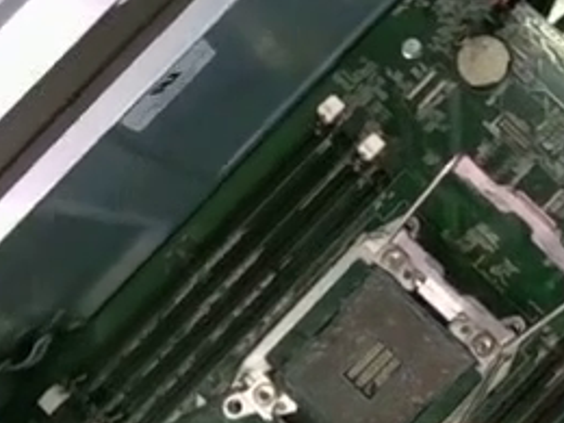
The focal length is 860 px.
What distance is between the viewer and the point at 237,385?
1.085 ft

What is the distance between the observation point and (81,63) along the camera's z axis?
190mm

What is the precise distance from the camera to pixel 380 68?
0.332 metres

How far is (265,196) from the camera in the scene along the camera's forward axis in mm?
333

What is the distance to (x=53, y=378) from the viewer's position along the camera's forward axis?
1.117ft

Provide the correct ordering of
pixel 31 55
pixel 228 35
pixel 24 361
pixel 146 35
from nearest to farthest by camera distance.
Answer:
pixel 146 35 → pixel 228 35 → pixel 24 361 → pixel 31 55

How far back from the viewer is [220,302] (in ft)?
1.085

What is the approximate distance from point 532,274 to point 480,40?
0.091 meters

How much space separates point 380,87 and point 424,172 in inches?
1.45

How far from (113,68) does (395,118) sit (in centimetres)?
16.2

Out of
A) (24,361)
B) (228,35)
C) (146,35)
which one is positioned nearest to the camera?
(146,35)

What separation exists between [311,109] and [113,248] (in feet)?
0.295

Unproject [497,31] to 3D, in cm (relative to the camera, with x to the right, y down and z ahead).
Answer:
(8.4, -7.0, 32.6)

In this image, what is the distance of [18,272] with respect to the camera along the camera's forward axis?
0.252 metres

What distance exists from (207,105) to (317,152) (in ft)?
0.252

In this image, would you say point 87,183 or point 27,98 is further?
point 87,183

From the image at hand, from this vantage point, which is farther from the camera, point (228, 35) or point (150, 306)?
point (150, 306)

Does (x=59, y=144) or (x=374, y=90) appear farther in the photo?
(x=374, y=90)

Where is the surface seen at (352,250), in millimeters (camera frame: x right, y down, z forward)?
(27, 15, 326)

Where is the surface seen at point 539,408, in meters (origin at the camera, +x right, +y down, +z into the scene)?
(0.095, 0.073, 0.310)

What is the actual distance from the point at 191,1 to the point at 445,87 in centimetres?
16.2

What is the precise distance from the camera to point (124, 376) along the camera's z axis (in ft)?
1.099

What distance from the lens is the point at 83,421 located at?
1.069 ft
